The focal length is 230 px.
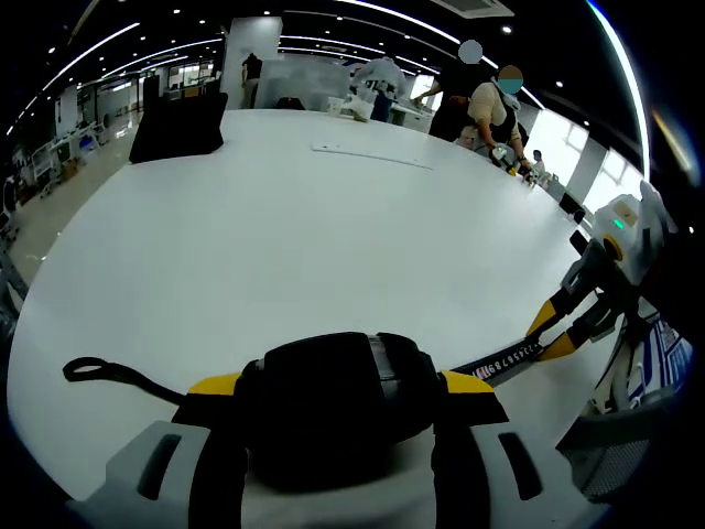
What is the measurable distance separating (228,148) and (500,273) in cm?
53.4

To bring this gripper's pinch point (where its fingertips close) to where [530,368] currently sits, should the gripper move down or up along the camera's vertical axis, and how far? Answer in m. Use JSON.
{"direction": "down", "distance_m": 0.048}

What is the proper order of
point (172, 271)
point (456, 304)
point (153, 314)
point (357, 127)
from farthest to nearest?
point (357, 127) > point (456, 304) > point (172, 271) > point (153, 314)

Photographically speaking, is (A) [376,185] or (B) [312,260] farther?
(A) [376,185]

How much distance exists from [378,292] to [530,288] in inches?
10.04

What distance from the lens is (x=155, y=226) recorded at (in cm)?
20.2

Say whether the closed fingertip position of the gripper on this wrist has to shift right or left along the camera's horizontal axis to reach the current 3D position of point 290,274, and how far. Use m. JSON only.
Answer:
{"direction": "left", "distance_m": 0.052}

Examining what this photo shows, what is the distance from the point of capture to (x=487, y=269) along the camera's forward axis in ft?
0.885

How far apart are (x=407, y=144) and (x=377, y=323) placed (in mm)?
665

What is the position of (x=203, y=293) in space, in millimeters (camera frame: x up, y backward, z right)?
(-21, -164, -117)

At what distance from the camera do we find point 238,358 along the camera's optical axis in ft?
0.451

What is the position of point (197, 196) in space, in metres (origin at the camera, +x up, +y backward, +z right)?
(0.094, -0.254, -0.198)

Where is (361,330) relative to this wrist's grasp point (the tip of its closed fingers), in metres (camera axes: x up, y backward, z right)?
(0.010, -0.060, 0.008)

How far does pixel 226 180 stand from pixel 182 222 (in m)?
0.110

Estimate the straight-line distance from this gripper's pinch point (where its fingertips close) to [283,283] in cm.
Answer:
10.4

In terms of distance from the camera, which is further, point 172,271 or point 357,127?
point 357,127

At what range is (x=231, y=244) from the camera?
0.686 feet

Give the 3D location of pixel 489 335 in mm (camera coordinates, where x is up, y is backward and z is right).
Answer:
(-68, -193, 142)

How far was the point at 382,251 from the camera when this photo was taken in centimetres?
24.6

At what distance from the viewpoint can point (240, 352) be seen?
14.1cm

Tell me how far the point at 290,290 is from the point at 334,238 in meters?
0.083

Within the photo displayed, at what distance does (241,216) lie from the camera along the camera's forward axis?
0.791 ft

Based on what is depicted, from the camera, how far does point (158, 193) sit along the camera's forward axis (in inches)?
9.70

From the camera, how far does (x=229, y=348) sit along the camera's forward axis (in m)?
0.140

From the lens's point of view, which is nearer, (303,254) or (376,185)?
(303,254)

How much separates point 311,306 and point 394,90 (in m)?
2.960

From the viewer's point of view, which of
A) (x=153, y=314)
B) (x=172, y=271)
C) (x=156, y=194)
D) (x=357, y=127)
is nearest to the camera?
(x=153, y=314)
